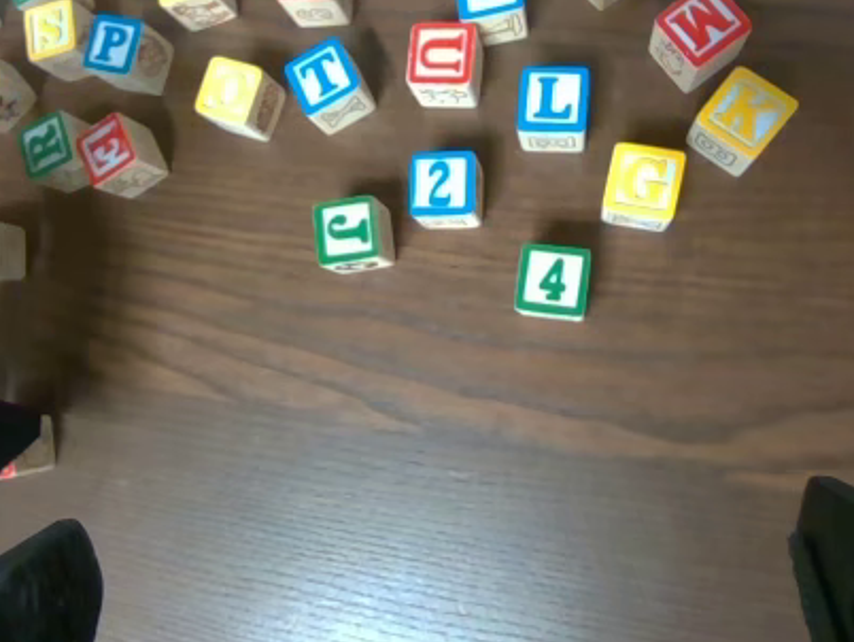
> If some code reports x(the cube located at (355, 245)) < x(the green block located at (549, 296)) for this photo, which way across the image, left or right, does its x-axis run?
A: right B: left
A
> If a plate must go to the right of both the green block located at (549, 296) and the cube located at (355, 245) in the image, which one must it go beside, the cube located at (355, 245) or the green block located at (549, 296)?
A: the green block B: the cube
A
